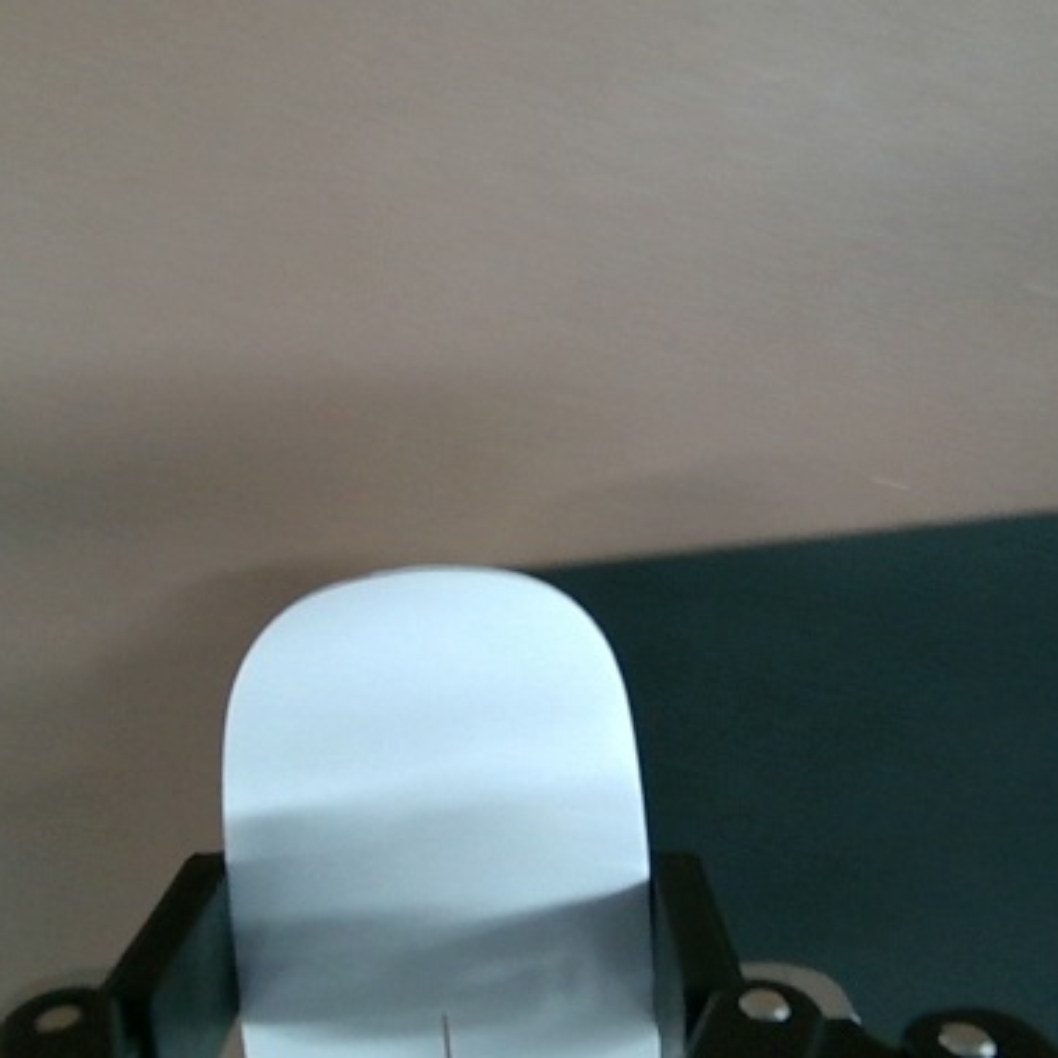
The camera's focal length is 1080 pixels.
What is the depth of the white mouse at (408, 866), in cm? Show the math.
Real span: about 5.7 cm
Edge pixels: (229, 879), (648, 849)
Apparent span = sqrt((648 - 229)^2 + (879 - 849)^2) = 420 px
Distance from the camera = focal length * real span / apparent span = 1080 * 5.7 / 420 = 14.7 cm
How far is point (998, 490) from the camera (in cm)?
22.7
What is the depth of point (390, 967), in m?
0.15
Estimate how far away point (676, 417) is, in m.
0.22
